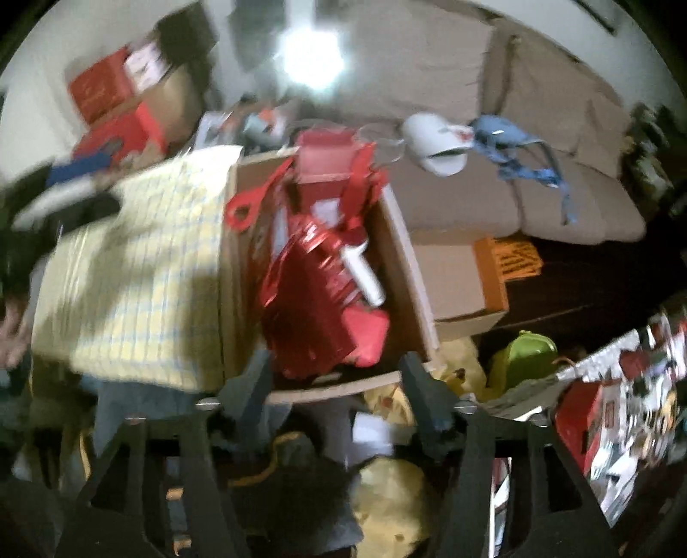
Operator: Ranking the spot at pixel 451,139 and the spot at pixel 136,227 by distance from the camera, which comes out farther?
Robot: spot at pixel 451,139
Operator: Estimate how far the spot at pixel 548,382 lies from the spot at pixel 220,131 in the physical scene. [cm] Just the number.
Robot: 120.3
Operator: At what distance from the camera does the spot at pixel 548,382 appear, in cm? Just the number.
Robot: 44.5
Operator: Which is nearer to us in this shot, the spot at pixel 351,155 or the spot at pixel 350,104?
Robot: spot at pixel 351,155
Operator: Need depth of the spot at pixel 220,131 from the camera. [cm] Just the number.
Robot: 72.9
Operator: What distance separates the spot at pixel 350,104 from the spot at pixel 351,155, in cm? Just the number.
Robot: 56.9
Operator: Estimate depth: the spot at pixel 340,334. [cm] Just the number.
Robot: 27.9
